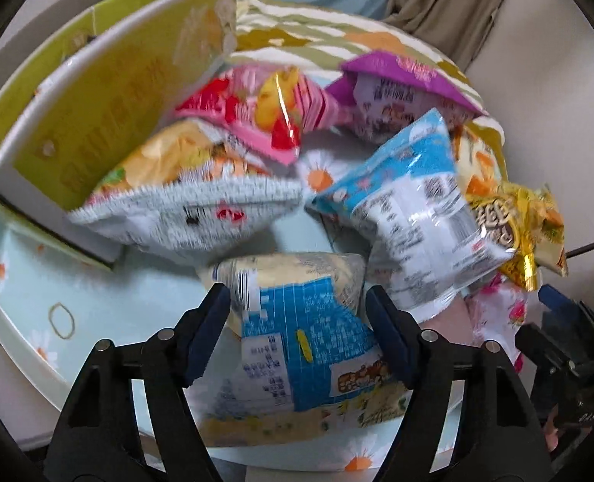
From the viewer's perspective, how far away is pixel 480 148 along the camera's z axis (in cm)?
16.3

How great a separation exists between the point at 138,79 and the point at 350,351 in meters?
0.187

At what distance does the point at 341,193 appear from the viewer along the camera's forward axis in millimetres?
127

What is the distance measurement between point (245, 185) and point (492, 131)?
2.740ft

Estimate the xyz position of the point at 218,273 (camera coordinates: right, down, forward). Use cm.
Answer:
(-4.1, 1.7, 11.8)

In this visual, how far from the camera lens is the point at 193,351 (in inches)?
2.74

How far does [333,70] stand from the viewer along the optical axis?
516 mm

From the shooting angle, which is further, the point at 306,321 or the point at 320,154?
the point at 320,154

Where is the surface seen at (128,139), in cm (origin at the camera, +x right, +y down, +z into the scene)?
(-10.8, -6.2, 11.2)

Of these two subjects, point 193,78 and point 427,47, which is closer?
point 193,78

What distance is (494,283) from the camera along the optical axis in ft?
0.366

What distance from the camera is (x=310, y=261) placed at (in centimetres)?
11.6

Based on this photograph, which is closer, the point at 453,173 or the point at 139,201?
the point at 139,201

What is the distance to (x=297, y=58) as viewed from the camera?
1.603 ft

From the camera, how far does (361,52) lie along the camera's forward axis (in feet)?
1.824

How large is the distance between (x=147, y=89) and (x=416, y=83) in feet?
0.600

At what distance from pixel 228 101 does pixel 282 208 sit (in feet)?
0.351
